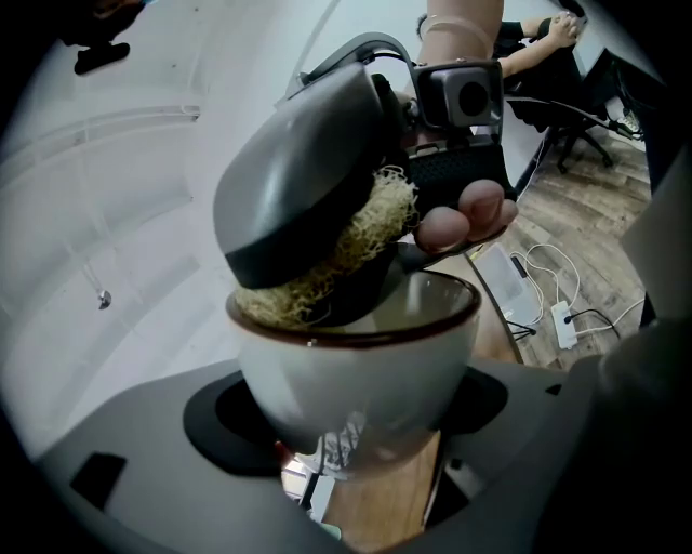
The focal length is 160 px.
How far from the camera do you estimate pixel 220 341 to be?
3.735m

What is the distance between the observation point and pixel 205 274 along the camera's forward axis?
2.858 metres

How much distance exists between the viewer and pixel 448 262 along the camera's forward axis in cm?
51.5

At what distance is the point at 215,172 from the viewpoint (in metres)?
1.645

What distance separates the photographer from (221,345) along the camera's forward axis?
12.431 feet

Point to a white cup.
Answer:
[356, 364]

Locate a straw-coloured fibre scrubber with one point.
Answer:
(331, 266)
